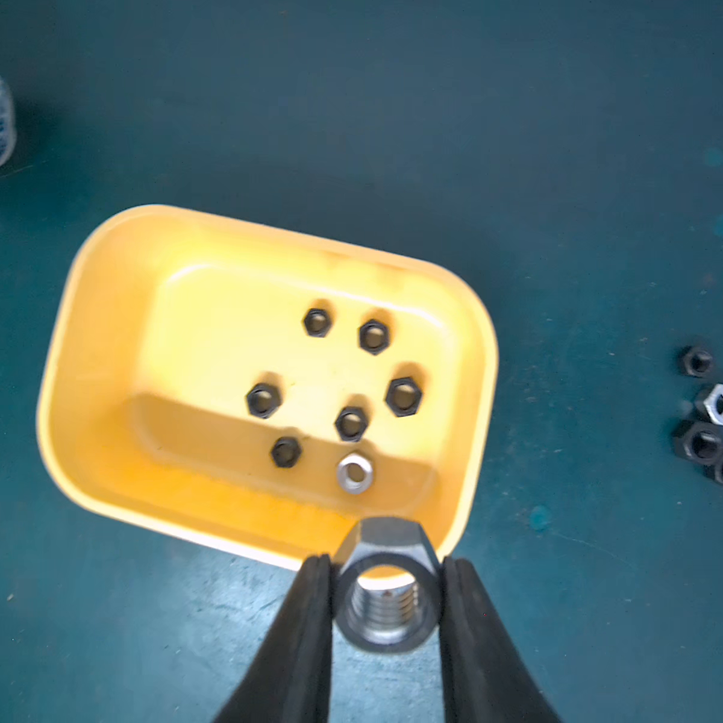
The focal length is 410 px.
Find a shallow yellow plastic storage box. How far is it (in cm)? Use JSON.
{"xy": [190, 292], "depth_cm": 29.4}
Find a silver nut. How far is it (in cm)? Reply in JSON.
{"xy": [720, 402], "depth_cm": 26.2}
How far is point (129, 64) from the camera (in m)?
0.317
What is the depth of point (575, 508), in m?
0.270
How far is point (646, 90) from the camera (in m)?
0.286
